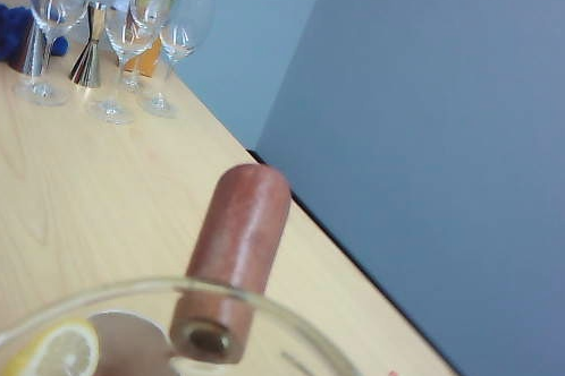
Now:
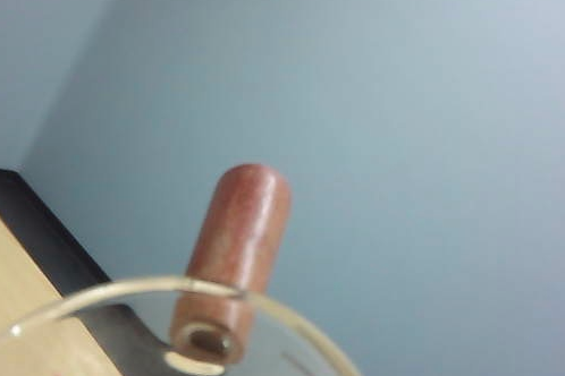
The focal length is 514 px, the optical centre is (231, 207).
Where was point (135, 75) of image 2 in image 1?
[361, 40]
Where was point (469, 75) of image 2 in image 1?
out of view
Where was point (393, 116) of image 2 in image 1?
out of view
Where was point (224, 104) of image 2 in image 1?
[469, 58]
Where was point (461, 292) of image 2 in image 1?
out of view
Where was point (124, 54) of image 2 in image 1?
[347, 21]
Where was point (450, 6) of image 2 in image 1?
out of view
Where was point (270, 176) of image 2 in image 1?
moved
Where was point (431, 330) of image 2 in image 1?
out of view
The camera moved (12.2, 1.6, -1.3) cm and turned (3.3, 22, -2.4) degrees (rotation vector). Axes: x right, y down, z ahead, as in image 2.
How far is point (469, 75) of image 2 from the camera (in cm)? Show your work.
Same point in image 1: out of view, so can't triangulate
Depth by eye ≈ 136.7 cm
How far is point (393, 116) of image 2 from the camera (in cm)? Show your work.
Same point in image 1: out of view, so can't triangulate
Depth by eye ≈ 147.7 cm
